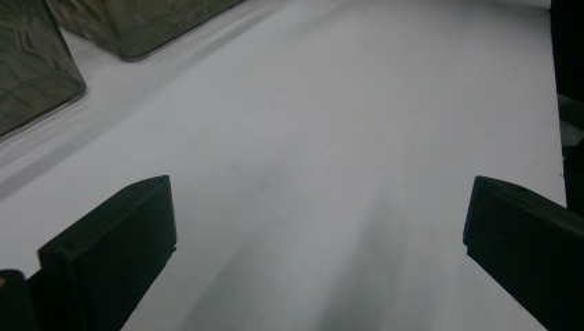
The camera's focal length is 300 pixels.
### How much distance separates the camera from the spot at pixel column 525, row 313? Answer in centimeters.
The camera is 12.6 centimeters from the spot at pixel column 525, row 313.

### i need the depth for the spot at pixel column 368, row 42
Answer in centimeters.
25.0 centimeters or so.

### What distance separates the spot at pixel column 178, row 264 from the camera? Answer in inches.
The spot at pixel column 178, row 264 sits about 4.7 inches away.

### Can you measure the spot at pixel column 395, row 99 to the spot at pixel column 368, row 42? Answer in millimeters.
Roughly 74 millimeters in a straight line.

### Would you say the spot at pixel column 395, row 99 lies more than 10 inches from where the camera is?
No.

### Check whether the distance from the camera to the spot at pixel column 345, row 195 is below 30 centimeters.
Yes.

